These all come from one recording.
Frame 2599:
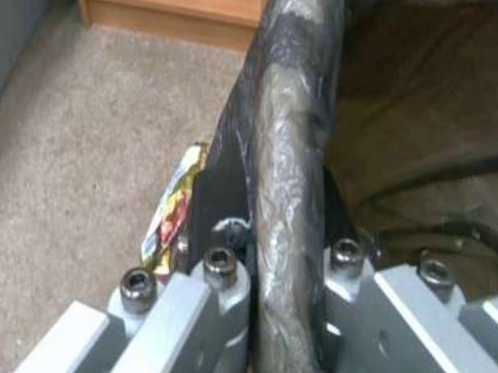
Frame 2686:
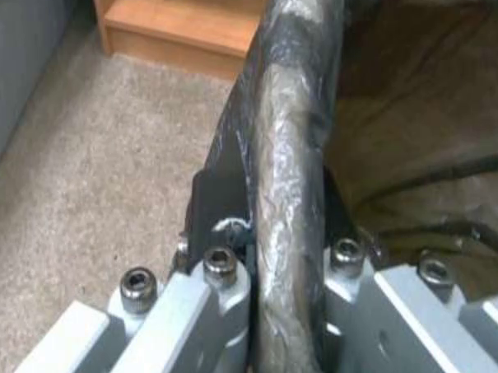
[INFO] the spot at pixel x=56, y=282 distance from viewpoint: 52.0 cm
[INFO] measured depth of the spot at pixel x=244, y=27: 70.6 cm
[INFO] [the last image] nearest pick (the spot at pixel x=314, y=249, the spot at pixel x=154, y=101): the spot at pixel x=314, y=249
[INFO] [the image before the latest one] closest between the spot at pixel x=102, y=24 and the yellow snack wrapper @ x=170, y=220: the yellow snack wrapper @ x=170, y=220
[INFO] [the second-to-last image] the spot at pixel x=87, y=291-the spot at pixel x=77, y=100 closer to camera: the spot at pixel x=87, y=291
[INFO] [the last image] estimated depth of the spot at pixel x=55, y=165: 61.4 cm
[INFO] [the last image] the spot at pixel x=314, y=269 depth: 10.8 cm
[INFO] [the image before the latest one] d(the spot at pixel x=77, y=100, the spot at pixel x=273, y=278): 69.7 cm
